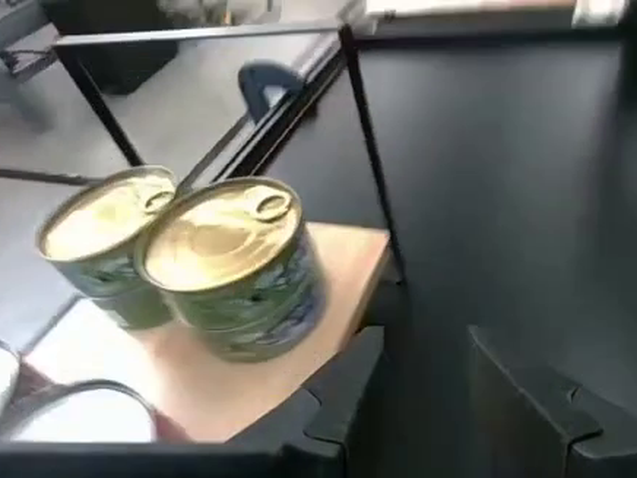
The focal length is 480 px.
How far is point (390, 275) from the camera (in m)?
0.34
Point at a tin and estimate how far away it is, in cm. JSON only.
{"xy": [94, 411], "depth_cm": 19.3}
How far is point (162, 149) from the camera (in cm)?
244.2
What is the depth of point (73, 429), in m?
0.19
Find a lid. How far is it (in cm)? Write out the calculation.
Position in the image: (227, 233)
Edge pixels: (145, 270), (299, 199)
Size in pixels = √((299 - 145)² + (270 - 199)²) = 170 px
Real size ≈ 8.6 cm
Depth = focal length · real size / size in pixels = 480 · 8.6 / 170 = 24.3 cm
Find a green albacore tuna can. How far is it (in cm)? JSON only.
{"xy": [86, 236], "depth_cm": 27.2}
